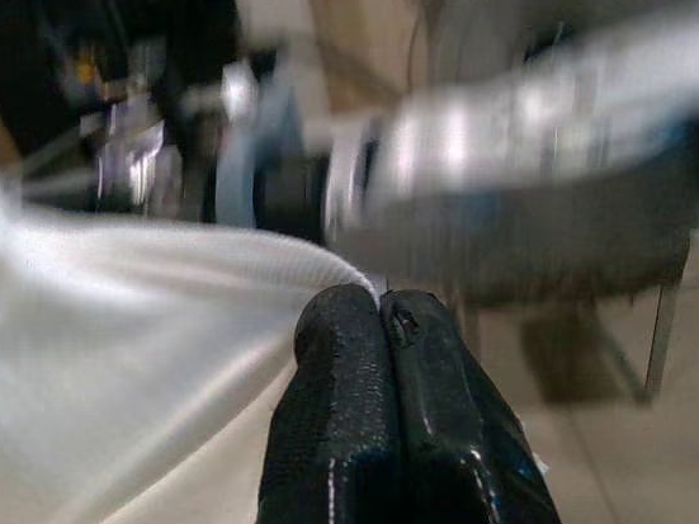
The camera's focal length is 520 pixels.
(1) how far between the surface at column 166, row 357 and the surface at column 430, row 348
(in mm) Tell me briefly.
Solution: Around 59 millimeters, point to point.
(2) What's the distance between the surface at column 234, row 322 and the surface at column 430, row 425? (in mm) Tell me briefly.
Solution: Somewhere around 54 millimeters.
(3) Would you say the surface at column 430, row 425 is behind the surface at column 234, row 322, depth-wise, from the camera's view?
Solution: nope
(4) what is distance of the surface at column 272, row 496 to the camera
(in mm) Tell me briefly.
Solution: Roughly 58 millimeters from the viewpoint.
